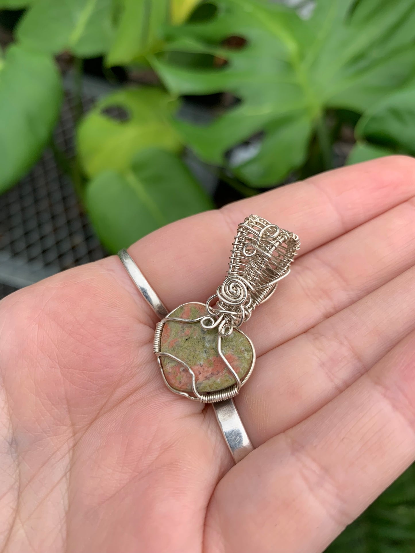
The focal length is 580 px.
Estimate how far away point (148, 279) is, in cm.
15.6
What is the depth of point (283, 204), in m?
0.164
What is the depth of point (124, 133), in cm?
20.5
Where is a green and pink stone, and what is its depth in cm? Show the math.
Pixel: (202, 353)
Opposite edges: (162, 333), (245, 375)
Size in the image = √((245 - 162)² + (375 - 333)²) = 93 px
Actual size ≈ 2.3 cm
Depth = focal length × actual size / size in the image = 580 × 2.3 / 93 = 14.3 cm
